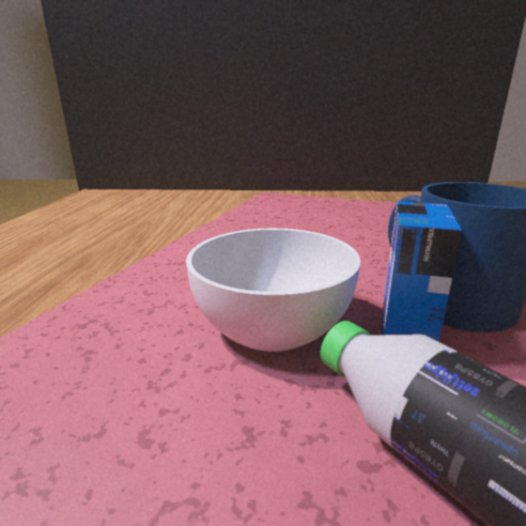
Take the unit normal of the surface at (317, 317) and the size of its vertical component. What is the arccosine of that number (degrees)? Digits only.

78

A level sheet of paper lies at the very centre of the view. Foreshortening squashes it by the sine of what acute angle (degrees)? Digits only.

23

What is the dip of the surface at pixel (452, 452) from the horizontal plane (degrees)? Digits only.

72

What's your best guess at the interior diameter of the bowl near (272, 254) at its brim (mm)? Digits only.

120

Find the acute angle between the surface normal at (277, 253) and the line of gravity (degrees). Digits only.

78

